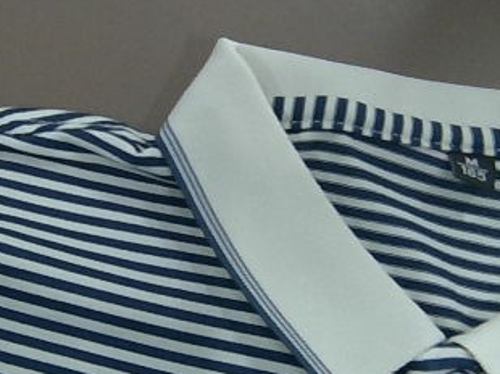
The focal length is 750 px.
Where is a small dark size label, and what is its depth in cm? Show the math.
Pixel: (475, 168)
Edges: (452, 169), (495, 173)
Apparent size = √((495 − 452)² + (173 − 169)²) = 43 px
Actual size ≈ 1.4 cm
Depth = focal length × actual size / apparent size = 750 × 1.4 / 43 = 24.4 cm
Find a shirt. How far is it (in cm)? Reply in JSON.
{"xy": [313, 337], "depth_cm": 21.8}
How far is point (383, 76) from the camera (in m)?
0.255
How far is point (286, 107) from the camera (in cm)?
24.5
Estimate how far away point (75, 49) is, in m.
0.264
